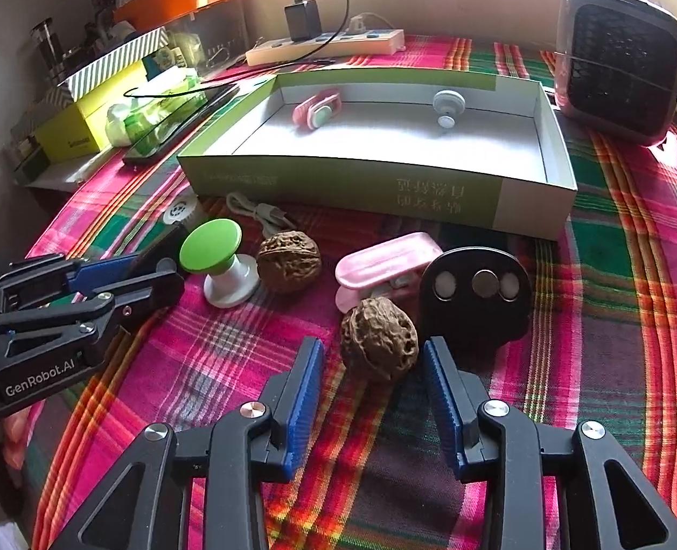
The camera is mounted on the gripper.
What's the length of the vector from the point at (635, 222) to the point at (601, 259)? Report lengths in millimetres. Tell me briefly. As the crow flies, the point at (635, 222) to the point at (601, 259) is 51mm.
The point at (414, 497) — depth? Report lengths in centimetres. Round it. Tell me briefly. The point at (414, 497) lies at roughly 9cm from the camera.
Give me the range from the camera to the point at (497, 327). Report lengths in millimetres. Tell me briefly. Seen from the camera, the point at (497, 327) lies at a depth of 116mm.
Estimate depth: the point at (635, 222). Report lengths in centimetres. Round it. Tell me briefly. The distance from the camera to the point at (635, 222) is 14cm.
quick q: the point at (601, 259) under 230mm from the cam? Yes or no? yes
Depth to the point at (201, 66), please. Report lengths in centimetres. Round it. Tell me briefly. Seen from the camera, the point at (201, 66) lies at a depth of 51cm.
